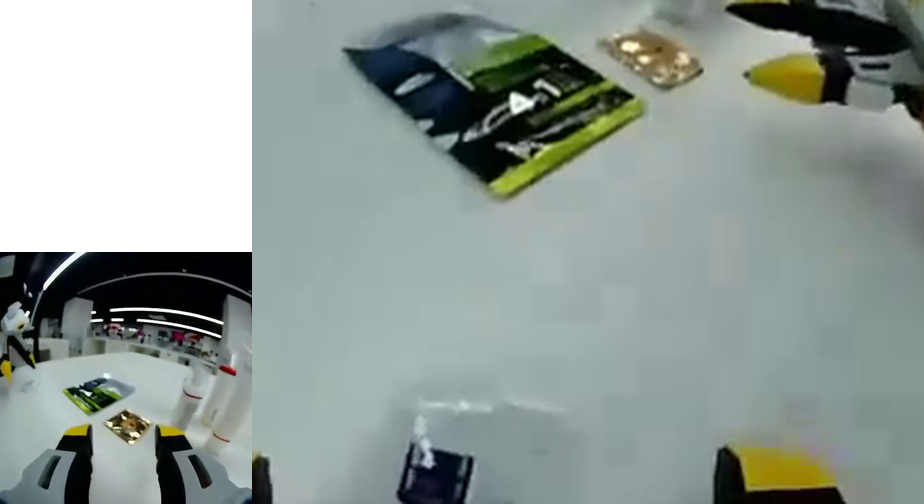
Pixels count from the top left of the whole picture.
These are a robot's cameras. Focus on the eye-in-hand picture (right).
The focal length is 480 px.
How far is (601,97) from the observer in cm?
26.8

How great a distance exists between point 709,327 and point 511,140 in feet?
0.42

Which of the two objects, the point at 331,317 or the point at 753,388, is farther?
the point at 753,388

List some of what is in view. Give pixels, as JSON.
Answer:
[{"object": "small clear packet", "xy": [473, 471]}]

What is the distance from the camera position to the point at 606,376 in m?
0.17

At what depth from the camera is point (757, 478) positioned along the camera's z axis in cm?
9.2

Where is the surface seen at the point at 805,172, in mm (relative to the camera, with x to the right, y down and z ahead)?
(145, -49, 286)

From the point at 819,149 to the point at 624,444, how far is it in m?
0.25

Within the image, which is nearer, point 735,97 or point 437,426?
point 437,426

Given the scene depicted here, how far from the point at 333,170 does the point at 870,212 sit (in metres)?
0.33

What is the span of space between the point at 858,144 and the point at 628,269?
255 millimetres

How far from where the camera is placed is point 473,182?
0.693 feet

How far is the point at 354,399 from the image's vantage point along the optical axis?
0.14 m

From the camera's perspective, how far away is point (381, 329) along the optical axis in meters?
0.16

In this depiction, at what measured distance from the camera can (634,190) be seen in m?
0.23

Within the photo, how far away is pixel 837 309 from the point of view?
227 millimetres

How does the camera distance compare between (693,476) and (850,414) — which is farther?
(850,414)

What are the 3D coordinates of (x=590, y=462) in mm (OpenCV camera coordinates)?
(3, 73, 155)
